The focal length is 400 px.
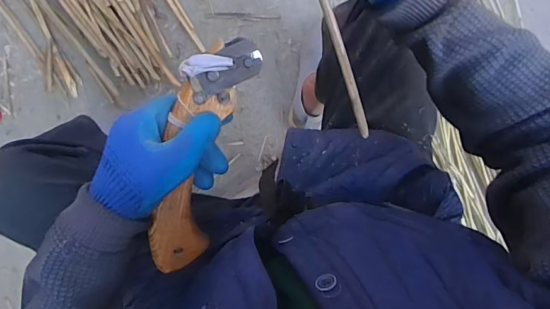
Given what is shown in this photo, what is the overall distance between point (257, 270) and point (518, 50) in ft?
0.925

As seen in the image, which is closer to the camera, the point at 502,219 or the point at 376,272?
the point at 376,272

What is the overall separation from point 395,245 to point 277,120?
0.660m

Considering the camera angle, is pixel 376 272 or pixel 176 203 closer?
pixel 376 272

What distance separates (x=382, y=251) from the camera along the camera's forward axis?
1.011 ft

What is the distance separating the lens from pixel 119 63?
2.790 ft

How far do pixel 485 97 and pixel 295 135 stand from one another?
0.226 meters

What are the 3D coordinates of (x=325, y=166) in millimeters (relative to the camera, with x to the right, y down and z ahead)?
(64, 15, 508)

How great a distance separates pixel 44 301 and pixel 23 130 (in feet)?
2.347

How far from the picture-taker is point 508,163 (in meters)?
0.375

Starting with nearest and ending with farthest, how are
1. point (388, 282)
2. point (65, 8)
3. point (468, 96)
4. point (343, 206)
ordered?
point (388, 282) → point (468, 96) → point (343, 206) → point (65, 8)

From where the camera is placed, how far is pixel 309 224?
0.401m

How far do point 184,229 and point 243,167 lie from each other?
58.2 centimetres

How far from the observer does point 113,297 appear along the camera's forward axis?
36.8 centimetres

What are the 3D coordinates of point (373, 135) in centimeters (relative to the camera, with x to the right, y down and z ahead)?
(12.5, -2.4, 50.8)

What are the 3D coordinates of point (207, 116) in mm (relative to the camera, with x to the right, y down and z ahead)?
(-56, -32, 333)

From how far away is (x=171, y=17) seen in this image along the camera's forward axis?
0.909m

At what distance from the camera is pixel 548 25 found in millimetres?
1025

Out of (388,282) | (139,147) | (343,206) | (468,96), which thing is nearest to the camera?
(388,282)

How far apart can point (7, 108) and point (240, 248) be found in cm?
79.0

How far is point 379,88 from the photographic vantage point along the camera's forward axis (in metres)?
0.533

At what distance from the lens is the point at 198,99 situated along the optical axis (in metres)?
0.331

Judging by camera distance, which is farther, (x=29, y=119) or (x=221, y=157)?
(x=29, y=119)
